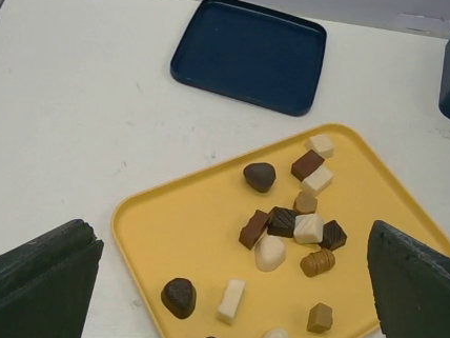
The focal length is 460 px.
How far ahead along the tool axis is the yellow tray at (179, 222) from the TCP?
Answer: 0.168 metres
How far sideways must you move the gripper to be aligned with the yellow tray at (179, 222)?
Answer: 0.060 metres left
